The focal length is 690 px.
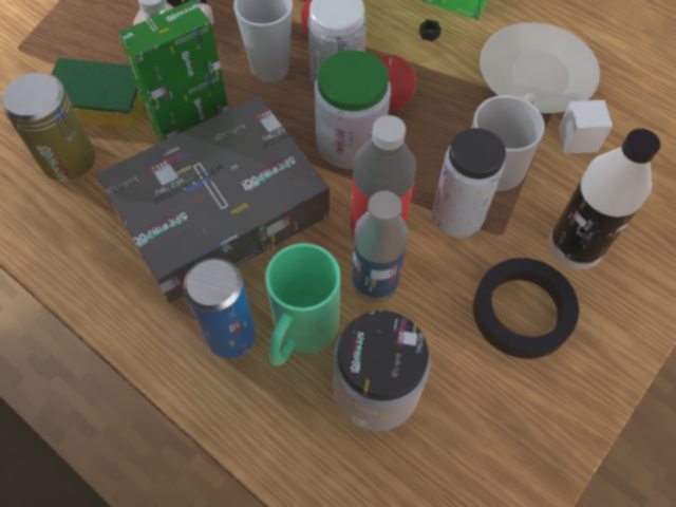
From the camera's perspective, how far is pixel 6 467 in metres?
0.790

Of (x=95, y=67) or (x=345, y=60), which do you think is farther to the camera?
(x=95, y=67)

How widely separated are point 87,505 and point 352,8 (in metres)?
0.806

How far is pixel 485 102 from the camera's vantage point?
78.8 centimetres

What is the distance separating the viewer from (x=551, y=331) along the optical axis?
2.361 ft

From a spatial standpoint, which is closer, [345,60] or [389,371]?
[389,371]

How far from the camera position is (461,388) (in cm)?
71.5

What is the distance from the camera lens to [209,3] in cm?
96.9

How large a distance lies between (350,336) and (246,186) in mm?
229

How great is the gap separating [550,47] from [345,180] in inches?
13.56

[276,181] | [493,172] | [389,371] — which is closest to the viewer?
[389,371]

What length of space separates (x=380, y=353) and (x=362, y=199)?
0.168 m

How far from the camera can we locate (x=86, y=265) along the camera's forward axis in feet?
2.551

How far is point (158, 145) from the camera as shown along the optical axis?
781mm

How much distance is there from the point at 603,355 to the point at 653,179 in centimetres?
24.5

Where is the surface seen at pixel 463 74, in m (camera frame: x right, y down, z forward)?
(0.165, -0.236, 0.913)

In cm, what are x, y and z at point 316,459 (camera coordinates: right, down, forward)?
(-2.1, 20.3, 68.0)

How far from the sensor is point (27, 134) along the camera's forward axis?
74.5 cm

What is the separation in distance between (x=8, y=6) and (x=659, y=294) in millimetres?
922

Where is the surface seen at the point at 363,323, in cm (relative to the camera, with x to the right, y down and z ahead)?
(2.3, 6.3, 62.6)

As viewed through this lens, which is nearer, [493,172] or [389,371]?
[389,371]

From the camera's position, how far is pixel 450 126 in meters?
0.872

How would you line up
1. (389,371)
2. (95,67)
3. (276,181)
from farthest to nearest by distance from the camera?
(95,67)
(276,181)
(389,371)
